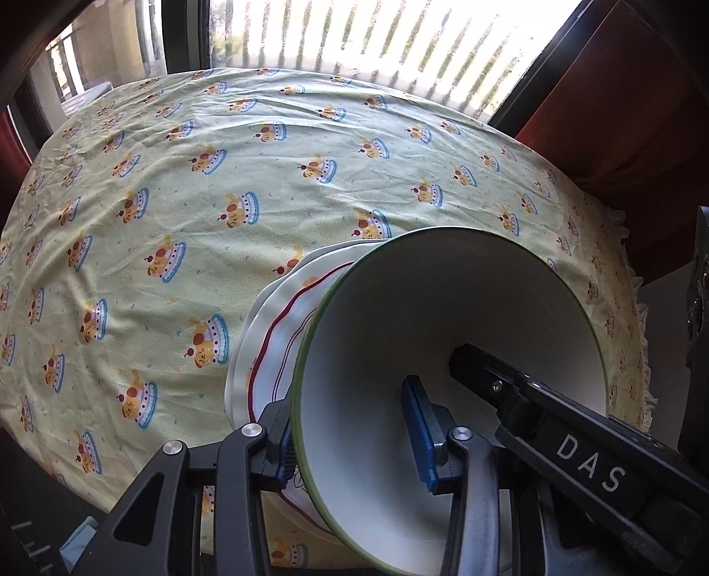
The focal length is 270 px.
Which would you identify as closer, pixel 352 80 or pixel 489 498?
pixel 489 498

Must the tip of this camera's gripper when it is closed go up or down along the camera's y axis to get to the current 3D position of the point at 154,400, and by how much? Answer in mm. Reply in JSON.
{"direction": "down", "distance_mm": 32}

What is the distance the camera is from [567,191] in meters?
0.378

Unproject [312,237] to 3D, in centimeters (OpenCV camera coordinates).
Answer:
(-3.7, -6.0, 21.8)

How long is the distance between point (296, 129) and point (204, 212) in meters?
0.145

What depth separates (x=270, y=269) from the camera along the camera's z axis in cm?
20.0

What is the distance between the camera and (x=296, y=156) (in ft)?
0.791

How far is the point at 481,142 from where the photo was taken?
339mm

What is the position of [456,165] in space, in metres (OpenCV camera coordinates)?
(0.127, -0.184, 0.298)

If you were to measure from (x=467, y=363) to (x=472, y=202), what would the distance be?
0.235 m

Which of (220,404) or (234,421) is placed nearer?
(234,421)

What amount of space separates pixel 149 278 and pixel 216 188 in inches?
4.00

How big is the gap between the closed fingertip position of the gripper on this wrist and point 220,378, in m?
0.103

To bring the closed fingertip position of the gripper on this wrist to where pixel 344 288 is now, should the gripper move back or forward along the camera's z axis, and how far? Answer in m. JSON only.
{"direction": "back", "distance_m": 0.040}

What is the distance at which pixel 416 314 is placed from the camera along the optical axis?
0.120 m

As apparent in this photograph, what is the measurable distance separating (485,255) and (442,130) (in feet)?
1.051

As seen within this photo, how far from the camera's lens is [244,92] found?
259 millimetres

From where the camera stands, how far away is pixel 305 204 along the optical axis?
0.226m

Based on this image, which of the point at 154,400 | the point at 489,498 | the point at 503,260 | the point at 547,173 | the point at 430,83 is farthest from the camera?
the point at 430,83

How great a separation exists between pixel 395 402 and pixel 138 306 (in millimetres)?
201

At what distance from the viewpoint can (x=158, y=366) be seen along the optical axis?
0.159 meters

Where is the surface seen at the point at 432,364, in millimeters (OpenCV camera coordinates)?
(37, 27, 129)

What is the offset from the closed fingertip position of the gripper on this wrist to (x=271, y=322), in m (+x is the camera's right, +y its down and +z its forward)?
(-0.047, -0.028, 0.016)

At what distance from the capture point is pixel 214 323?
7.06 inches

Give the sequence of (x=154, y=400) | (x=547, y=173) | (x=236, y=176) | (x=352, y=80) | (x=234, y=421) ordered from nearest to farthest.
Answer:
(x=234, y=421), (x=154, y=400), (x=236, y=176), (x=352, y=80), (x=547, y=173)

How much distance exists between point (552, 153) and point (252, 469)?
65.2cm
